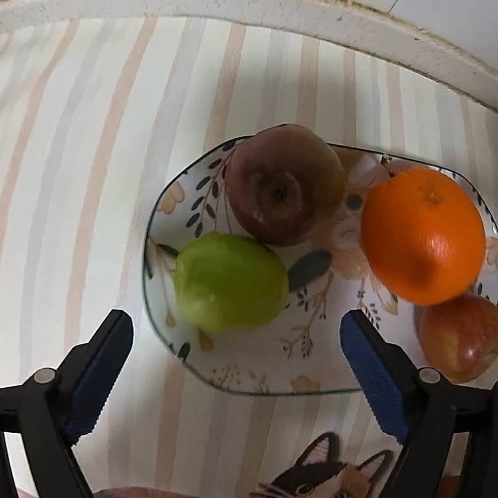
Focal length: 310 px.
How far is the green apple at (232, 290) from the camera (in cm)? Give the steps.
Physical span: about 4.8 cm
Opposite edges: (225, 234), (237, 329)
Span in pixels = sqrt((237 - 225)^2 + (329 - 234)^2) = 96 px
Depth = focal length * physical span / span in pixels = 310 * 4.8 / 96 = 15.5 cm
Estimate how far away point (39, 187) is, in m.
0.198
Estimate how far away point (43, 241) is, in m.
0.193
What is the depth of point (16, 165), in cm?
19.8
